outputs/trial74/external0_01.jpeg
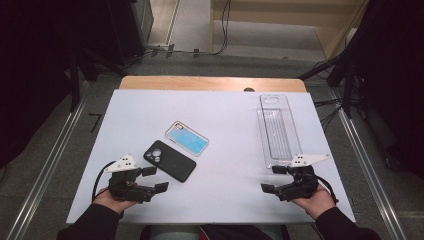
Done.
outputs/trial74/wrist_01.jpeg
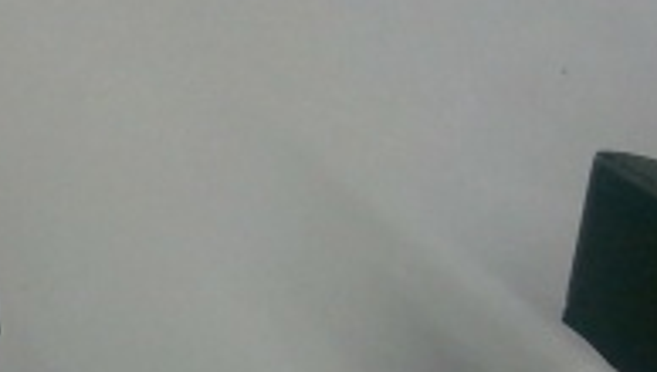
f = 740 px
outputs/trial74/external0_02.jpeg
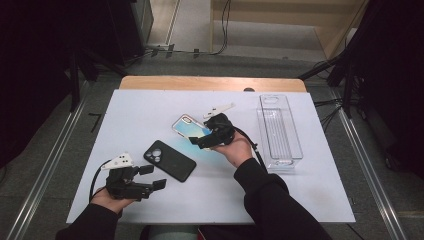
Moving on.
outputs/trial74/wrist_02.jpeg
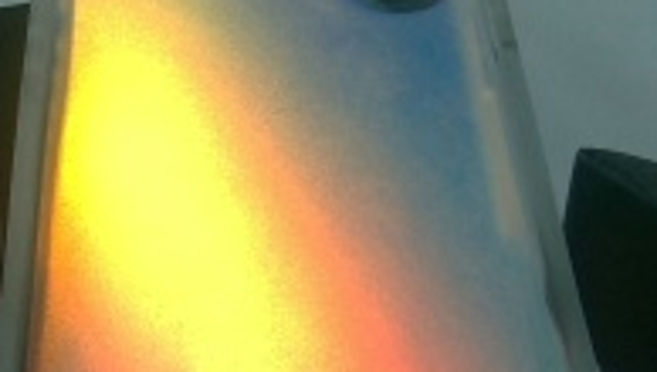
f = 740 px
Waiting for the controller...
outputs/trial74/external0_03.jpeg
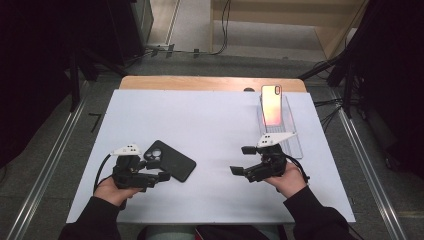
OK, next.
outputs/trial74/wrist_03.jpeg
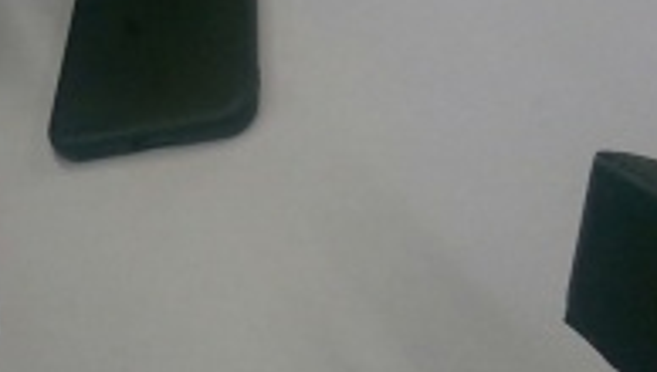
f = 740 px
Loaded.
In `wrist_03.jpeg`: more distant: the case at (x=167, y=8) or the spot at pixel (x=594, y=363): The case at (x=167, y=8)
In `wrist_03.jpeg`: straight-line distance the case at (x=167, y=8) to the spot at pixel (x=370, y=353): 16.0 cm
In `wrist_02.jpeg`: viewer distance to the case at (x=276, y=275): 9.0 cm
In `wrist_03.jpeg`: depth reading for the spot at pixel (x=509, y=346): 19.5 cm
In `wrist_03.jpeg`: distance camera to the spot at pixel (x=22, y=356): 21.4 cm
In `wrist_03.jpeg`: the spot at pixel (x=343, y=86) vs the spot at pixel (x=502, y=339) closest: The spot at pixel (x=502, y=339)
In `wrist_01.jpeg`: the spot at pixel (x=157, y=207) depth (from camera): 18.6 cm
